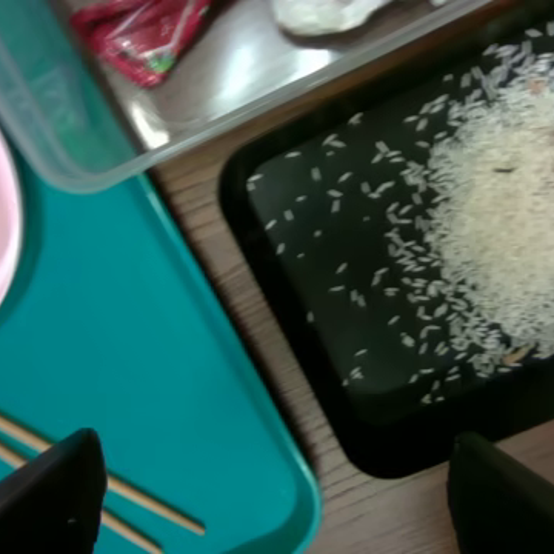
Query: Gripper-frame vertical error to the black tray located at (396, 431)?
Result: For the arm to point straight at the black tray located at (396, 431), its up/down shift in the tool frame is 133 millimeters down.
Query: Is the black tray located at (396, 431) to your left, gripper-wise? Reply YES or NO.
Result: NO
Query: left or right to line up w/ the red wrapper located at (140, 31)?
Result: To reach the red wrapper located at (140, 31), the hand has to go left.
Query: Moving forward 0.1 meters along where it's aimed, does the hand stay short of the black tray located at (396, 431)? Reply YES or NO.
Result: YES
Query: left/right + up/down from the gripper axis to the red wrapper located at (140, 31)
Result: Aligning the claw with the red wrapper located at (140, 31) in the gripper frame takes 67 millimeters to the left and 79 millimeters up.
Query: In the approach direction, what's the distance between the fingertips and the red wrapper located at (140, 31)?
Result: The fingertips would draw even with the red wrapper located at (140, 31) after a forward move of 200 millimeters.
